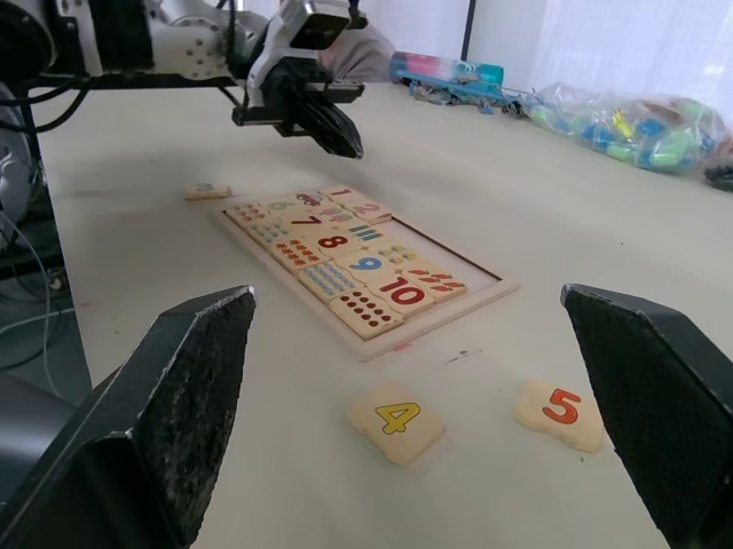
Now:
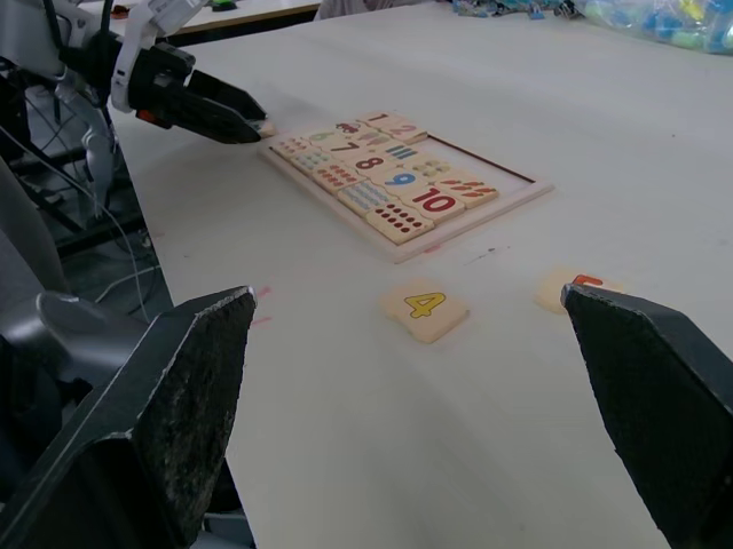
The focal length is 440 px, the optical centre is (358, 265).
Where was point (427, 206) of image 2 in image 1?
[395, 297]
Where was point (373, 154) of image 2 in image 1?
[337, 232]
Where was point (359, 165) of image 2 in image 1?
[321, 242]
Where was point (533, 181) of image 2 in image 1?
[500, 278]
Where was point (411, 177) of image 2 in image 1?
[377, 263]
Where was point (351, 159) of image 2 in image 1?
[313, 235]
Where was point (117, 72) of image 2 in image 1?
moved
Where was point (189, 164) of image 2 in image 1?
[131, 220]
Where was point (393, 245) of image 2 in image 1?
[360, 340]
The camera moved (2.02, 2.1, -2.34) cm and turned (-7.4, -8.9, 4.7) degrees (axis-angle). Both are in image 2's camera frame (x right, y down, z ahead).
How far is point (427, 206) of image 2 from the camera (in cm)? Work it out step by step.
Match in image 1: (395, 297)
Lens distortion: small
Corrected for the turn = (395, 297) rotated by (7.4, 8.9, -4.7) degrees = (466, 234)
Disparity in x = 466 - 427 = 39 px
Pixels from centre = 466 - 358 = 108 px
Depth = (focal length × move right - pixels from centre × move ahead) / disparity = (440 × 2.02 - 108 × (-2.34)) / 39 = (888.8 - (-252.72)) / 39 = 1141.52 / 39 = 29.3 cm
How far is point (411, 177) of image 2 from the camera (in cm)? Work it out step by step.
Match in image 1: (377, 263)
Lens distortion: small
Corrected for the turn = (377, 263) rotated by (7.4, 8.9, -4.7) degrees = (444, 201)
Disparity in x = 444 - 411 = 33 px
Pixels from centre = 444 - 358 = 86 px
Depth = (focal length × move right - pixels from centre × move ahead) / disparity = (440 × 2.02 - 86 × (-2.34)) / 33 = (888.8 - (-201.24)) / 33 = 1090.04 / 33 = 33.0 cm
